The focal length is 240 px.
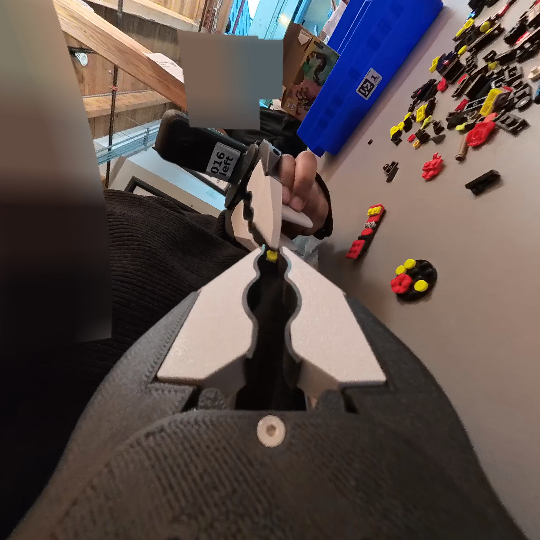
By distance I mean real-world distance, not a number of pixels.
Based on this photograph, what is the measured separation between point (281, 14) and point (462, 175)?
6.856 m

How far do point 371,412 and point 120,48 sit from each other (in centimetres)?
249.9

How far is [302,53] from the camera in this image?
517 mm

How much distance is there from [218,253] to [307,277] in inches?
10.60

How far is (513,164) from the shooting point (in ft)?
0.479

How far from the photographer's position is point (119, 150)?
3687mm

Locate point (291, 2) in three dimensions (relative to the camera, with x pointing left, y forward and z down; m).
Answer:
(-0.425, 4.615, -5.274)

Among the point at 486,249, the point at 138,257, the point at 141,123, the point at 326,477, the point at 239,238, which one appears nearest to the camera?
the point at 326,477

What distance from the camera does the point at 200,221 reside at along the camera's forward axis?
418mm

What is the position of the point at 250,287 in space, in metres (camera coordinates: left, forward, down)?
(0.008, 0.099, 0.007)

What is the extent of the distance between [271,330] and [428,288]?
0.144m

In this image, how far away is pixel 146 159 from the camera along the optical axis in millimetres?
4082

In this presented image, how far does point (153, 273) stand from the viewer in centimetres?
25.9

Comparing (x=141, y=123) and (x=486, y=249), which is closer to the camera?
(x=486, y=249)

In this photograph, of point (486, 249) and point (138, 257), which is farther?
point (138, 257)

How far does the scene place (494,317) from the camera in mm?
117

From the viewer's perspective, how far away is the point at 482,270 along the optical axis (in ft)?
0.436

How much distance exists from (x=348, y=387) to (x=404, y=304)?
133 millimetres

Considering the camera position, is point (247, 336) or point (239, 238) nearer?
point (247, 336)

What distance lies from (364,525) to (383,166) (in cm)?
34.4

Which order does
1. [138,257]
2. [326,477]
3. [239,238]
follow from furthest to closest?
[138,257]
[239,238]
[326,477]

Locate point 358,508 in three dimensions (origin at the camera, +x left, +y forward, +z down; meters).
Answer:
(-0.015, 0.040, 0.041)

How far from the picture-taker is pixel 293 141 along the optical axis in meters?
1.083
